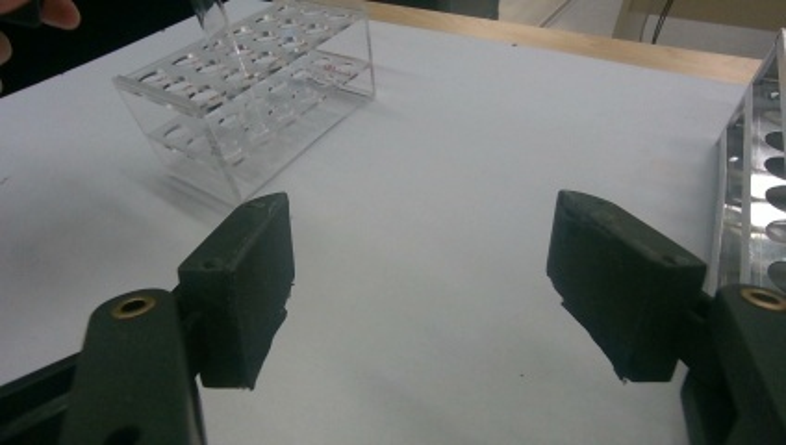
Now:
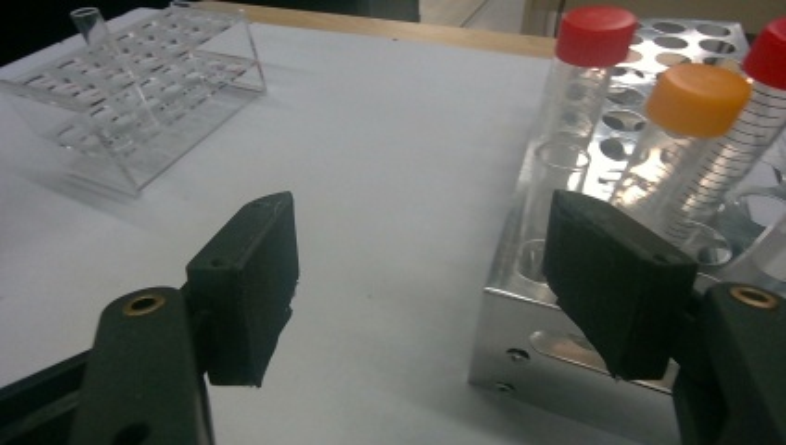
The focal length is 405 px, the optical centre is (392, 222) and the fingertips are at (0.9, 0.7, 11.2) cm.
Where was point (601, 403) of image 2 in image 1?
out of view
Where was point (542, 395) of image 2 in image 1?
out of view
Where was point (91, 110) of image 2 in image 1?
[207, 115]
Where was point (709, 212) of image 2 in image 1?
out of view
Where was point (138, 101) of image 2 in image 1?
[245, 102]
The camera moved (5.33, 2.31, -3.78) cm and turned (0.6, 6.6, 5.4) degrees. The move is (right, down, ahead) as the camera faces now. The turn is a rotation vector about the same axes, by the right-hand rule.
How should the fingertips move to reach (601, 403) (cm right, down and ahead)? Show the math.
Same point in image 1: out of view, so can't triangulate
Depth by eye: about 14.9 cm
Right of the camera = (x - centre x) * depth / focal length = (601 - 392) * 14.9 / 405 = 7.7 cm
Down from the camera = (y - centre y) * depth / focal length = (403 - 222) * 14.9 / 405 = 6.7 cm
Offset = (right, down, depth) - fingertips = (7.7, 6.7, 14.9) - (0.9, 0.7, 11.2) = (6.8, 6.0, 3.7) cm
Between the fingers? no
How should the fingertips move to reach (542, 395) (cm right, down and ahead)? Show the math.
Same point in image 1: out of view, so can't triangulate
Depth by eye: about 16.2 cm
Right of the camera = (x - centre x) * depth / focal length = (542 - 392) * 16.2 / 405 = 6.0 cm
Down from the camera = (y - centre y) * depth / focal length = (395 - 222) * 16.2 / 405 = 6.9 cm
Offset = (right, down, depth) - fingertips = (6.0, 6.9, 16.2) - (0.9, 0.7, 11.2) = (5.1, 6.2, 5.0) cm
Between the fingers? no
